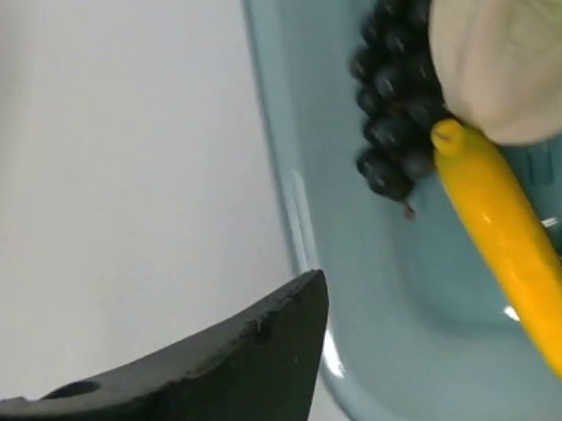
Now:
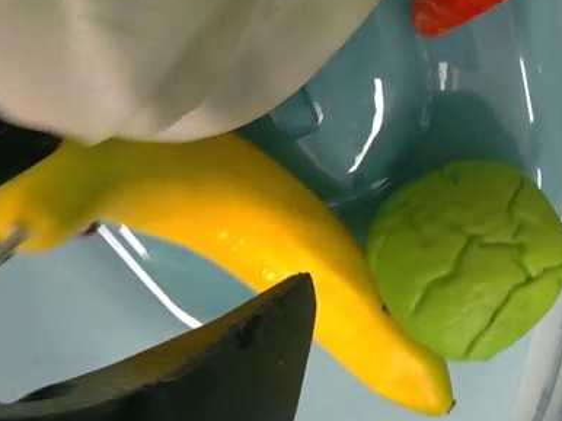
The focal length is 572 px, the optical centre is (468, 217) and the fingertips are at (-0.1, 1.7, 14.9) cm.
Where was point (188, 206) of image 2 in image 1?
[487, 185]
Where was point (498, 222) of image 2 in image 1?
out of view
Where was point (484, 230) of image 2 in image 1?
out of view
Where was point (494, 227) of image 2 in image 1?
out of view
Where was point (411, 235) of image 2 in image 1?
out of view
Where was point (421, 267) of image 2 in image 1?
out of view
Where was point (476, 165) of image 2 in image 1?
out of view
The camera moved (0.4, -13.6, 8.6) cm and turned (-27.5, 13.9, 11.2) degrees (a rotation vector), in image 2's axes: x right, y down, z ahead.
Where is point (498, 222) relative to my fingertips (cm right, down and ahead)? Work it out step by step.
Same point in image 1: out of view, so can't triangulate
Estimated depth ~ 17.1 cm
Right of the camera = (x - centre x) * depth / focal length = (498 - 468) * 17.1 / 572 = 0.9 cm
Down from the camera = (y - centre y) * depth / focal length = (222 - 217) * 17.1 / 572 = 0.1 cm
Offset = (right, down, depth) - fingertips = (0.9, 0.1, 17.1) - (-0.1, 1.7, 14.9) = (1.0, -1.6, 2.2) cm
Between the fingers? no
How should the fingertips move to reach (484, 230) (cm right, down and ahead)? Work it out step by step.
Same point in image 1: out of view, so can't triangulate
Estimated depth ~ 17.0 cm
Right of the camera = (x - centre x) * depth / focal length = (484 - 468) * 17.0 / 572 = 0.5 cm
Down from the camera = (y - centre y) * depth / focal length = (230 - 217) * 17.0 / 572 = 0.4 cm
Offset = (right, down, depth) - fingertips = (0.5, 0.4, 17.0) - (-0.1, 1.7, 14.9) = (0.6, -1.3, 2.1) cm
Between the fingers? no
